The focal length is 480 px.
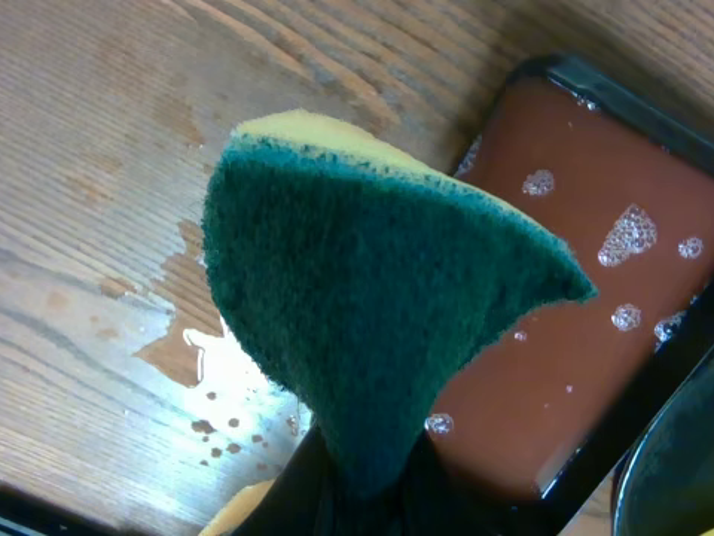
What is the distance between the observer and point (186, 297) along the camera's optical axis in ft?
1.096

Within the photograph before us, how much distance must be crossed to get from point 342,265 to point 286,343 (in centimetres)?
1.6

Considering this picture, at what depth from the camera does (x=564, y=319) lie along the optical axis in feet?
1.034

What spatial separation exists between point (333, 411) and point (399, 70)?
257 millimetres

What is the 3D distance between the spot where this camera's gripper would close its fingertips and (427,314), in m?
0.040

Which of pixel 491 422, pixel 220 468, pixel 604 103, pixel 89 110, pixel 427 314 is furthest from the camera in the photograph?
pixel 220 468

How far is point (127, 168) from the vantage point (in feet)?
1.025

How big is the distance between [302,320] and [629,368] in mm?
321

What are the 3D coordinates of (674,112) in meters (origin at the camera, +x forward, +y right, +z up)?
(0.283, 0.190, 0.093)

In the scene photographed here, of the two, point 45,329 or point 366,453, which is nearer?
point 366,453

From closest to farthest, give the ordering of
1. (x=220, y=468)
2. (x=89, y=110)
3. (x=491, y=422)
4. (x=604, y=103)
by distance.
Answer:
(x=604, y=103)
(x=89, y=110)
(x=491, y=422)
(x=220, y=468)

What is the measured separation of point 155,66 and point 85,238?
0.123 m

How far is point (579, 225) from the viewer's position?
29.8cm

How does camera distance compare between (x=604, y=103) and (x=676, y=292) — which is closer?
(x=604, y=103)

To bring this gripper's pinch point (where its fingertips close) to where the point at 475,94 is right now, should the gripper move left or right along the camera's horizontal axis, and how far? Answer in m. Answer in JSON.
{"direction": "right", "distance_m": 0.070}

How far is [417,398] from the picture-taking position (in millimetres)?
71

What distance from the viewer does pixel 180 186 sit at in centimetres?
31.4

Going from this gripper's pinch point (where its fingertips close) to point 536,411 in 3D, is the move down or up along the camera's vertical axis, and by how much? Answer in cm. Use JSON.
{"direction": "down", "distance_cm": 6.7}

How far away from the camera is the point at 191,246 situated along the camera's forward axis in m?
0.324

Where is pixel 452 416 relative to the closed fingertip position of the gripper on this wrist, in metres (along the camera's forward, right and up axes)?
(0.244, 0.067, -0.071)

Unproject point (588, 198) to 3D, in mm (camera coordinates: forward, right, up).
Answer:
(293, 142, 43)

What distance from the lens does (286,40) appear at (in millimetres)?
286

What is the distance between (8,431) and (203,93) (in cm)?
30.1

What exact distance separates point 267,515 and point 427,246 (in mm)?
41

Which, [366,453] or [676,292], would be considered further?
[676,292]

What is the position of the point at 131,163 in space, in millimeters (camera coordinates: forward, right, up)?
(311, -144, 67)

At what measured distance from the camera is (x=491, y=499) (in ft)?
1.163
